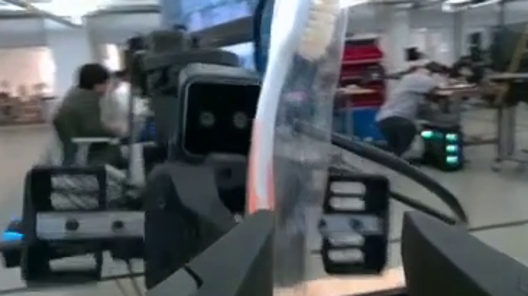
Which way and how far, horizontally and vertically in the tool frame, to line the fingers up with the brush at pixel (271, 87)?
left: 1.7 cm, up: 2.5 cm
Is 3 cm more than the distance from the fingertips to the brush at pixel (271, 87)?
nope
